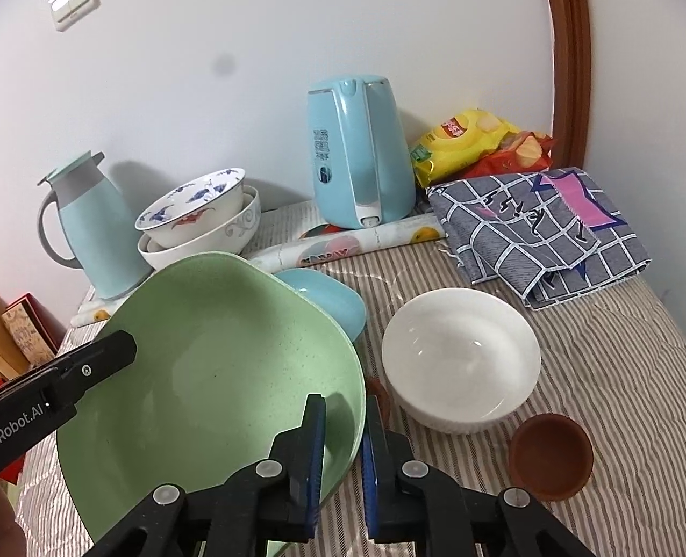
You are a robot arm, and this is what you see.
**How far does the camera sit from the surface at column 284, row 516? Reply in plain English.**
In camera coordinates, the surface at column 284, row 516 has a depth of 2.3 inches.

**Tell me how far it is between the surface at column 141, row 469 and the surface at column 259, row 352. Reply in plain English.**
The distance of the surface at column 141, row 469 from the surface at column 259, row 352 is about 3.6 inches.

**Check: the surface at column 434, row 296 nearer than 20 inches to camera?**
Yes.

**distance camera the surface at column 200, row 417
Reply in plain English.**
The image puts the surface at column 200, row 417 at a depth of 5.7 inches.

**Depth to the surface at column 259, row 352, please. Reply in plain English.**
The depth of the surface at column 259, row 352 is 5.8 inches.

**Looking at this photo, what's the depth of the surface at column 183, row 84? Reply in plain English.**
From the lens, the surface at column 183, row 84 is about 16.3 inches away.

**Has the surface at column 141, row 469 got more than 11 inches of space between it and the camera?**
No.

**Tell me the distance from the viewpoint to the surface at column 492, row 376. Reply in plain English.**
The surface at column 492, row 376 lies at roughly 9.6 inches from the camera.

